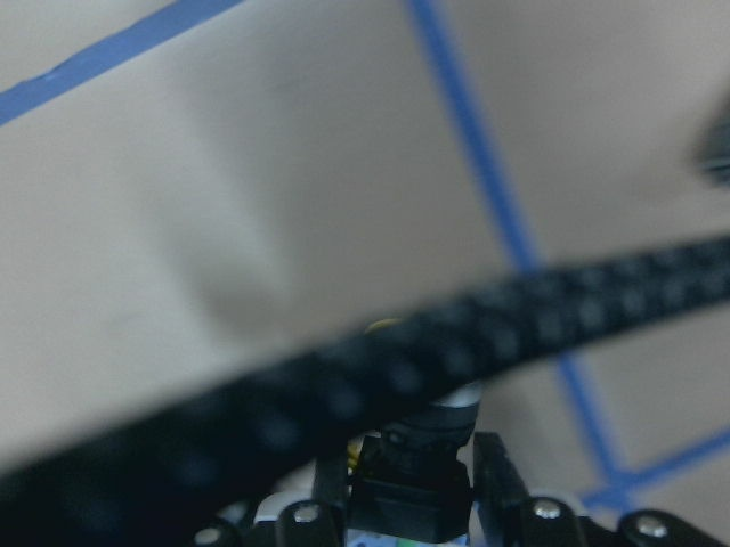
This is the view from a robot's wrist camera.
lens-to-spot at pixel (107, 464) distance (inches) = 6.0
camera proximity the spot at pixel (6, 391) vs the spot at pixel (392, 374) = spot at pixel (392, 374)
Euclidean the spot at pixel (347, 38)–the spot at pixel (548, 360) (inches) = 5.8
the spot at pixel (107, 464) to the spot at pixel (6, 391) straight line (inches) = 3.6
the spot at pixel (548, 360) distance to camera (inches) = 8.5
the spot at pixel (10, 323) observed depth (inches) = 8.1
